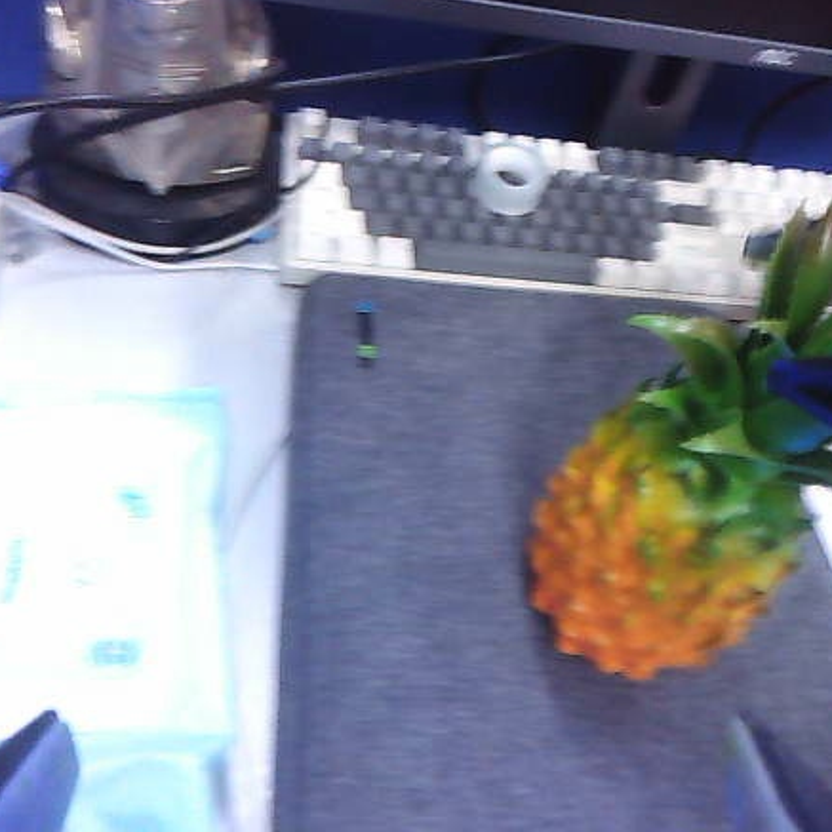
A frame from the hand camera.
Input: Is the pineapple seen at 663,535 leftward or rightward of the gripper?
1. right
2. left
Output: 1.
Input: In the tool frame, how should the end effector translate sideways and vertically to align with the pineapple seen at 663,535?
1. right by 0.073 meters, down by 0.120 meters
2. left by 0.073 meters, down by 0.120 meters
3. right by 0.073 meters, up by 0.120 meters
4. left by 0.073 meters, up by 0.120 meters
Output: 1.
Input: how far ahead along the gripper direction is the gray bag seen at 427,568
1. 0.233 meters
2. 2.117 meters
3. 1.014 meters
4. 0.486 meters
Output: 1.
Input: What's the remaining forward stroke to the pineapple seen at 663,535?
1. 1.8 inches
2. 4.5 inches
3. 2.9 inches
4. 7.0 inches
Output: 4.
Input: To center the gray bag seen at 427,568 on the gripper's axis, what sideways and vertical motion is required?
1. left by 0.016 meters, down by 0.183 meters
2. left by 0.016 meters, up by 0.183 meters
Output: 1.
